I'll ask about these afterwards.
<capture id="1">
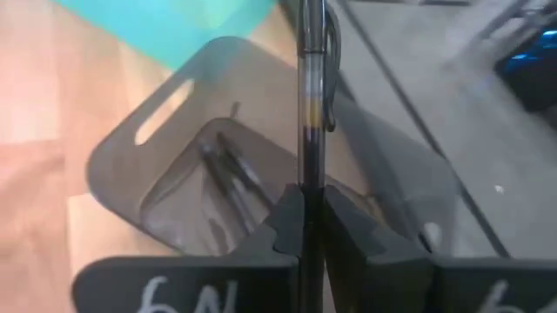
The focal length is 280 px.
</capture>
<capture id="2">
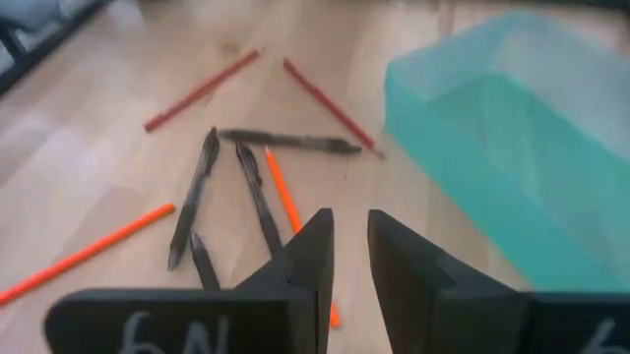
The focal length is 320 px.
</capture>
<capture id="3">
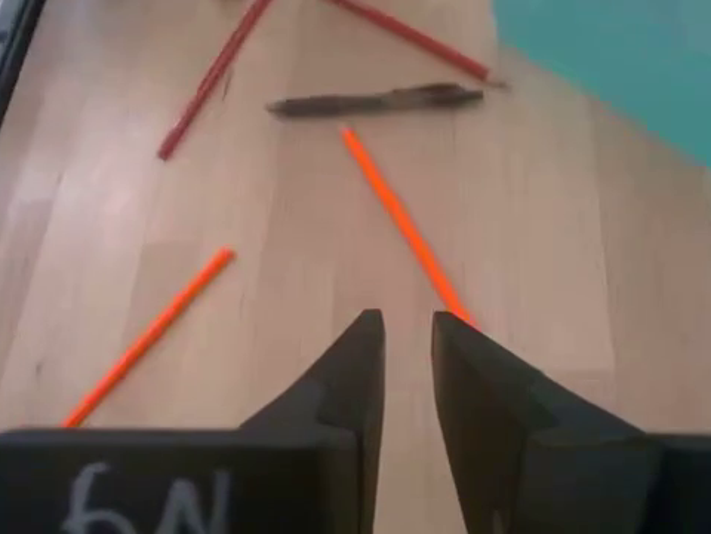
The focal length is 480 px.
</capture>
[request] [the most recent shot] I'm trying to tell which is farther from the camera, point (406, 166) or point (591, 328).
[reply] point (406, 166)
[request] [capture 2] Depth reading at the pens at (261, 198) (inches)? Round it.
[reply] 11 inches
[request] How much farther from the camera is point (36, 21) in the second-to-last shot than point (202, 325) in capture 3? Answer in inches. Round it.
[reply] 5 inches
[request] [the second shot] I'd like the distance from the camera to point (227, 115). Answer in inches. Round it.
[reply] 13 inches
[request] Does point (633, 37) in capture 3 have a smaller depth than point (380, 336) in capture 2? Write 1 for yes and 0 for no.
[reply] 0
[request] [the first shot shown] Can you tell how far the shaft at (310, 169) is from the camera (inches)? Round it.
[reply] 4 inches
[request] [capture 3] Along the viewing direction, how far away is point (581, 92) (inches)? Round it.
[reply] 10 inches
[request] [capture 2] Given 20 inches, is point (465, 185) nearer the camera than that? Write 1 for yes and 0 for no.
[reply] 1
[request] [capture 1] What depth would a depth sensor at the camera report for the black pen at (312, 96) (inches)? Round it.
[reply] 4 inches
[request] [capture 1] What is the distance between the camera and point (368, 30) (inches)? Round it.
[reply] 80 inches
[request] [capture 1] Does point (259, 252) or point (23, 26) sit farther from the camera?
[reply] point (23, 26)
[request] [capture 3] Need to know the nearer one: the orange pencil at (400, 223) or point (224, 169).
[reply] the orange pencil at (400, 223)
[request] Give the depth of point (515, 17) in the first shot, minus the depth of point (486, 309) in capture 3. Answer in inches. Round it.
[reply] 86 inches
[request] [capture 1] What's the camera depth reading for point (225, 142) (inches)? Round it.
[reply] 10 inches
